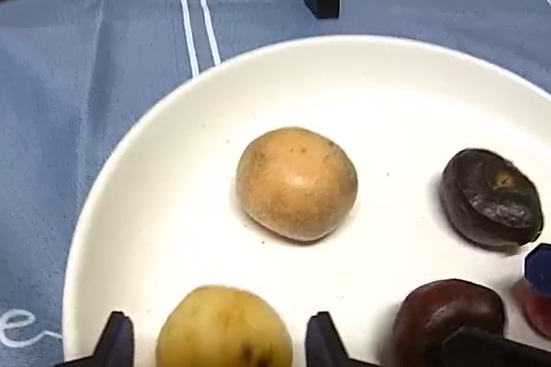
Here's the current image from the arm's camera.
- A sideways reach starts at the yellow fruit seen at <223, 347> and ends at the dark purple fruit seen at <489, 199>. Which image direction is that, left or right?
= right
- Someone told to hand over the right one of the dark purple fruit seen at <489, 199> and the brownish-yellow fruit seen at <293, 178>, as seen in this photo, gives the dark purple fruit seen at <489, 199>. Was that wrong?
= no
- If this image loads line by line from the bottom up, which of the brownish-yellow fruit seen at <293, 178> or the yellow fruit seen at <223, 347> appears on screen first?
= the yellow fruit
